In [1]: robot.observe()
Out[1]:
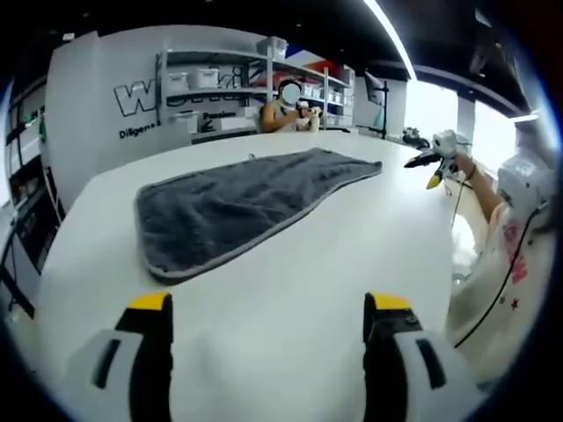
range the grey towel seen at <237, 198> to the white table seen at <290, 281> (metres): 0.19
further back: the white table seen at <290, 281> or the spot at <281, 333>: white table seen at <290, 281>
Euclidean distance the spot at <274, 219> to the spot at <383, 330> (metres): 0.23
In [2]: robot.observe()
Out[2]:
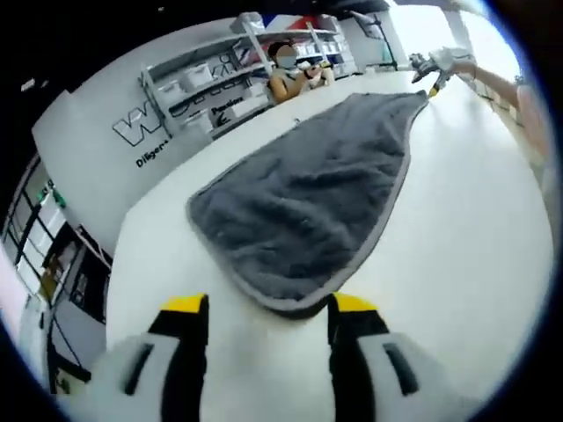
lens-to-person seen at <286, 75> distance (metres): 1.45
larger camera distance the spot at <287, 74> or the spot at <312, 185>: spot at <287, 74>
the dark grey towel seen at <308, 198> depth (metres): 0.21
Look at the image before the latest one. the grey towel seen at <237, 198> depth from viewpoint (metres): 0.33
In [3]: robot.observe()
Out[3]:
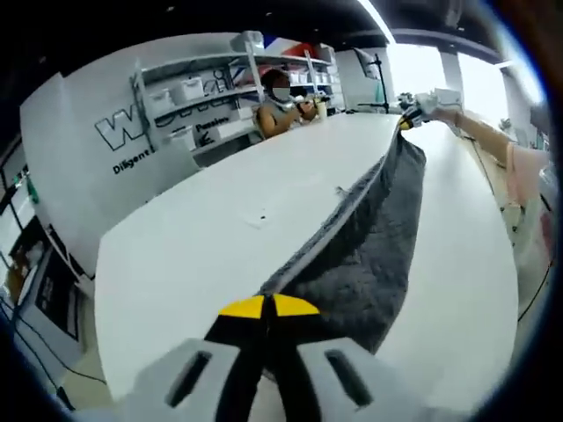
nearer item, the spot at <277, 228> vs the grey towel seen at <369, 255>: grey towel seen at <369, 255>
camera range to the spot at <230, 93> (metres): 2.06
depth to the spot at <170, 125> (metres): 2.20
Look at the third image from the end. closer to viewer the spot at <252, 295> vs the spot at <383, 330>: spot at <383, 330>
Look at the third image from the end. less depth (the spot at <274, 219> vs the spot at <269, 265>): spot at <269, 265>
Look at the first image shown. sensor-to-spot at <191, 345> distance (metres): 0.12
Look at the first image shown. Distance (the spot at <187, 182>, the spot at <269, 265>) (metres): 0.31
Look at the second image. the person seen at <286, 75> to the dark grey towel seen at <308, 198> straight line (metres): 1.81
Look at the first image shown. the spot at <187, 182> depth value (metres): 0.40
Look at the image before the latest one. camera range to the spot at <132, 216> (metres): 0.59
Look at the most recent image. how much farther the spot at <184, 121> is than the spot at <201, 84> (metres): 0.65
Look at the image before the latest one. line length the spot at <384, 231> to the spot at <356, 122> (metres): 0.27
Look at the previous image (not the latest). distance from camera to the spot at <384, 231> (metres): 0.15
